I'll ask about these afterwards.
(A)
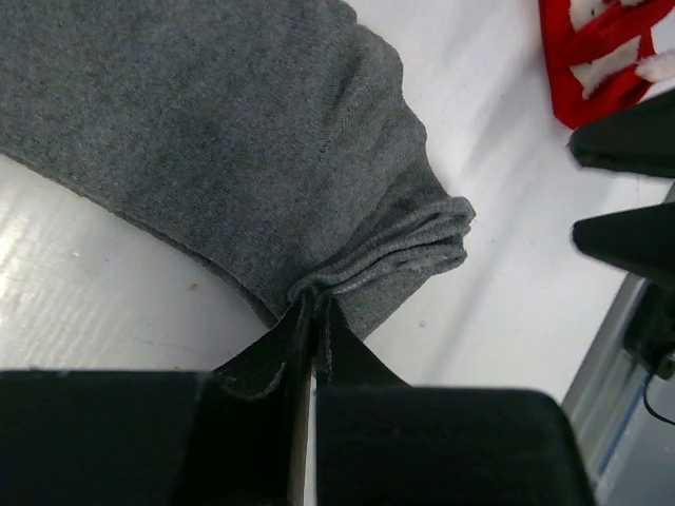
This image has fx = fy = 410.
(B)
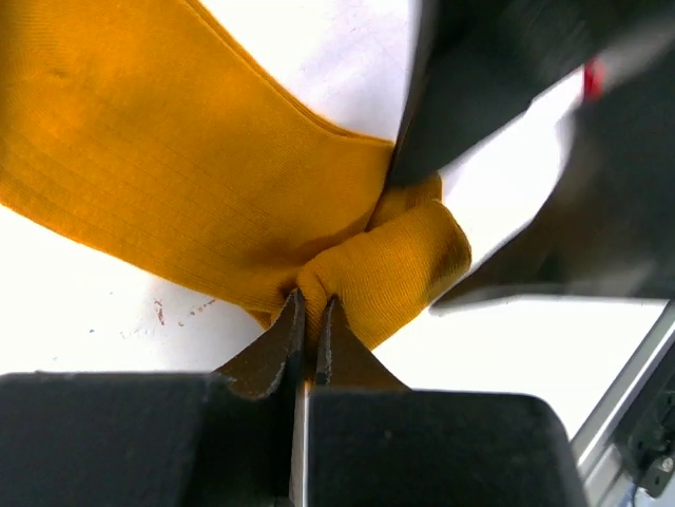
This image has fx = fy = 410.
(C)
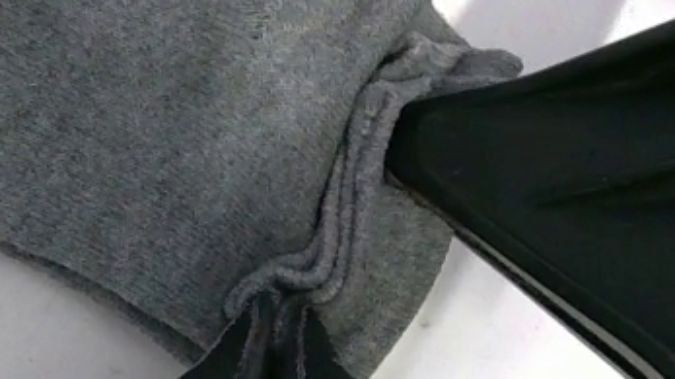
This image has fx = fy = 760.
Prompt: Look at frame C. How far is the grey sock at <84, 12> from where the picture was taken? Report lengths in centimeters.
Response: ~12.2 cm

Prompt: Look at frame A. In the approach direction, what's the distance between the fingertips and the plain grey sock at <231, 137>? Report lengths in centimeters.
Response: ~2.7 cm

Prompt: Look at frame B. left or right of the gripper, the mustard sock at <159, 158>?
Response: left

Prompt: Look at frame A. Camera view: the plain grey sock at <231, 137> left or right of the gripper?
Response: left

